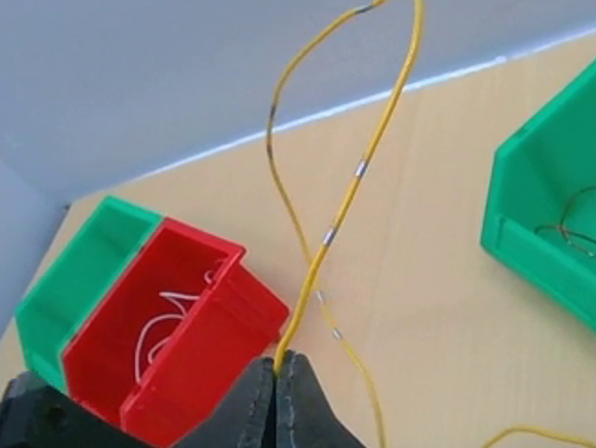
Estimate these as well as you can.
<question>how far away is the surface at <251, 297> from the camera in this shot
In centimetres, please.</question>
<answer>About 52.1 centimetres</answer>
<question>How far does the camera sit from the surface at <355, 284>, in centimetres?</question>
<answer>About 53.6 centimetres</answer>
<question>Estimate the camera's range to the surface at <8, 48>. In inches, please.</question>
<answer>About 30.1 inches</answer>
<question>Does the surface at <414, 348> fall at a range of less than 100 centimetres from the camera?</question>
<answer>Yes</answer>
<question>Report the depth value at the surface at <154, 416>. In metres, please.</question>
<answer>About 0.487 metres</answer>
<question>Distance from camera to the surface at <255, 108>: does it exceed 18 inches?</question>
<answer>Yes</answer>
